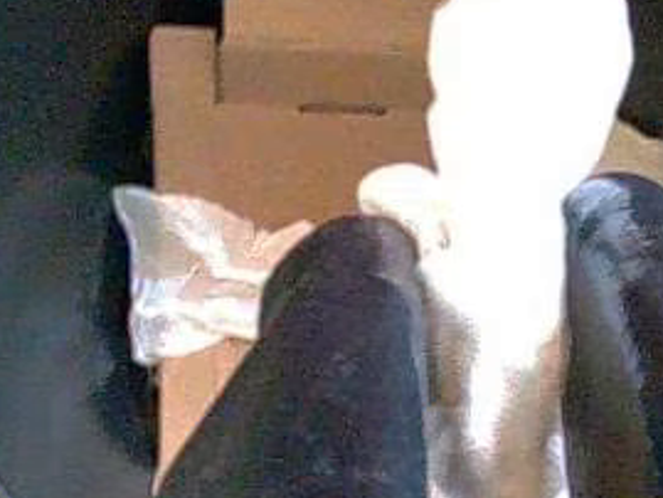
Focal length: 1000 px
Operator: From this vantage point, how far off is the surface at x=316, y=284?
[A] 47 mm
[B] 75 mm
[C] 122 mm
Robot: [B]
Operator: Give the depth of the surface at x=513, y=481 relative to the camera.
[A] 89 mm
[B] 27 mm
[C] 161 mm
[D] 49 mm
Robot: [A]
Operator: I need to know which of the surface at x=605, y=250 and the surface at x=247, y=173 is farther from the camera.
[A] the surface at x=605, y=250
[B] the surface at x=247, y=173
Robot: [B]
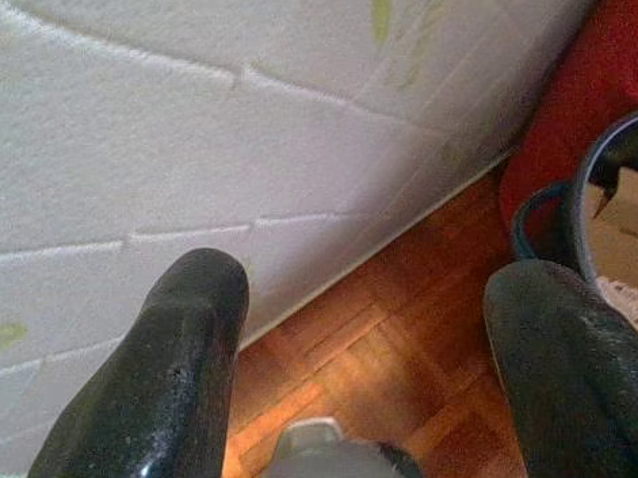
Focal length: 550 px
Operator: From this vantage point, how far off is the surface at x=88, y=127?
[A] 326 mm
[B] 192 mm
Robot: [B]
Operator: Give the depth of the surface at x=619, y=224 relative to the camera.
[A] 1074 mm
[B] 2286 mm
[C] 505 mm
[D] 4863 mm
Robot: [C]
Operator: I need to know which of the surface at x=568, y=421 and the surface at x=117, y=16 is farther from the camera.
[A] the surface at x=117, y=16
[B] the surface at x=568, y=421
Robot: [A]
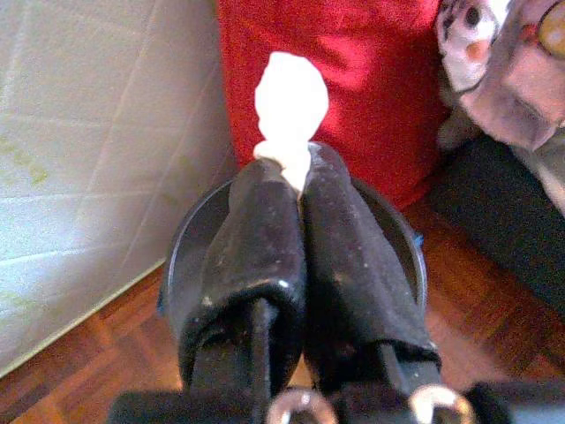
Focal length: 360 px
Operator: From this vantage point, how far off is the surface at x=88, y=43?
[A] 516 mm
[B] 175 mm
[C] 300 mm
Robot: [C]
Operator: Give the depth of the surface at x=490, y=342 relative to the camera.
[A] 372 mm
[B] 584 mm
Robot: [B]
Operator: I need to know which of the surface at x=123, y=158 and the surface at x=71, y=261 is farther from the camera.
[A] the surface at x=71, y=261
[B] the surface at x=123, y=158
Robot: [A]
